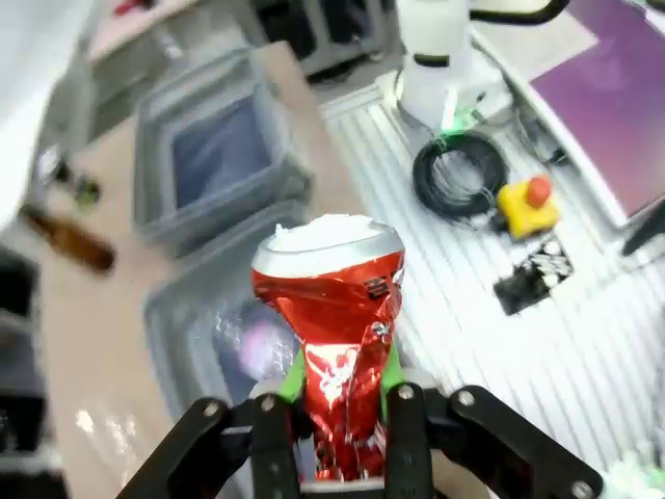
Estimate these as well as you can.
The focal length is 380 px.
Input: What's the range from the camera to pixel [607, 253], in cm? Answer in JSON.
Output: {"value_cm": 49.7}
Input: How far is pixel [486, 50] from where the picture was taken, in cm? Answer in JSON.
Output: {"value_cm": 62.8}
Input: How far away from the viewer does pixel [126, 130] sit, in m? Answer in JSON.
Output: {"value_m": 0.653}
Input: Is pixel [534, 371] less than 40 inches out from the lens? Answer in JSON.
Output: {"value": true}
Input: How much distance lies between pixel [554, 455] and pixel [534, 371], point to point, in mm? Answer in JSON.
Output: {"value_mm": 473}
